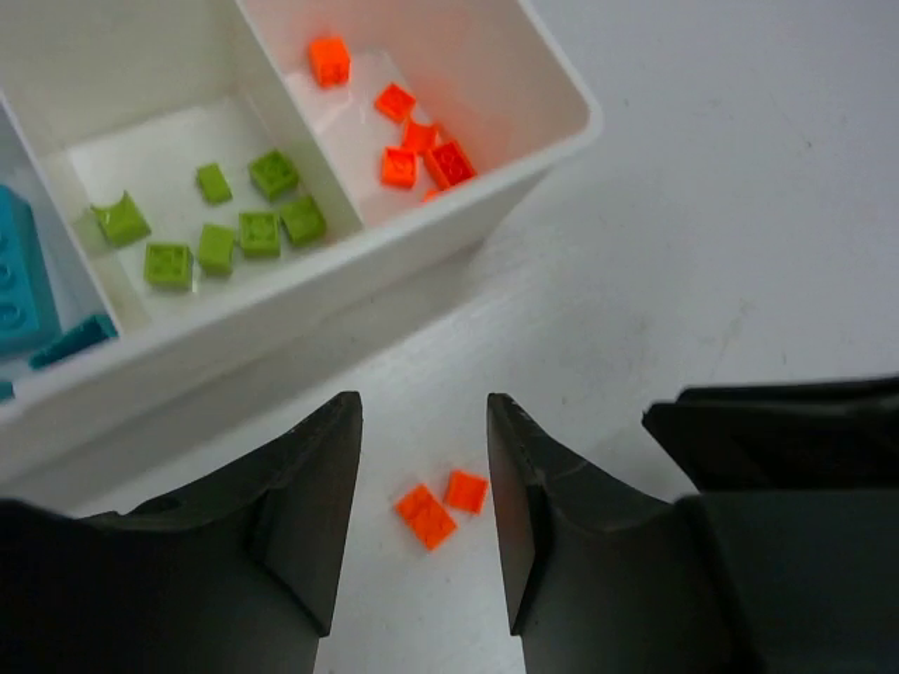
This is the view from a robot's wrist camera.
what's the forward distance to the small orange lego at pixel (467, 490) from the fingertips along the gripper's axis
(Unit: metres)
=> 0.021
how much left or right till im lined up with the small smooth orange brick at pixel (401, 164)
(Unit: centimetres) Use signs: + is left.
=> 1.9
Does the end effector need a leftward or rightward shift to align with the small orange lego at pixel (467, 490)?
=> right
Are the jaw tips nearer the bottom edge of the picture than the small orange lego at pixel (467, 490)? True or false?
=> False
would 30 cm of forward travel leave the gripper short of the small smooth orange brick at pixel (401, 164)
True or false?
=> False
